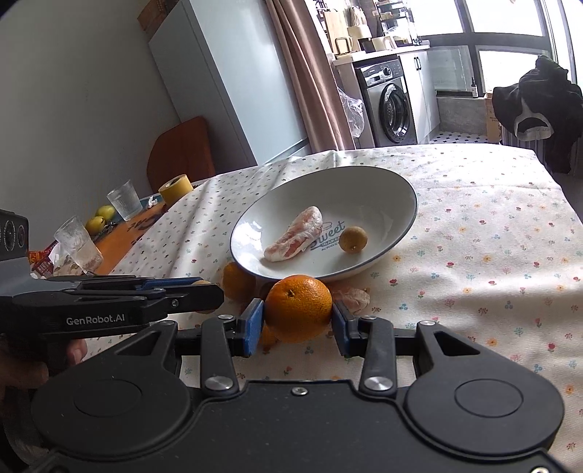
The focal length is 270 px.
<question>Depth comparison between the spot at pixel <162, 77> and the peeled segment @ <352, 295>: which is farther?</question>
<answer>The spot at pixel <162, 77></answer>
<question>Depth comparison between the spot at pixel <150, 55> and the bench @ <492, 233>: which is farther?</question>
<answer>The spot at pixel <150, 55></answer>
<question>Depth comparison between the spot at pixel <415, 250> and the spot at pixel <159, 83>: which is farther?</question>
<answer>The spot at pixel <159, 83></answer>
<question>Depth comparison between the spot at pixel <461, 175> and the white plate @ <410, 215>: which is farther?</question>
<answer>The spot at pixel <461, 175></answer>
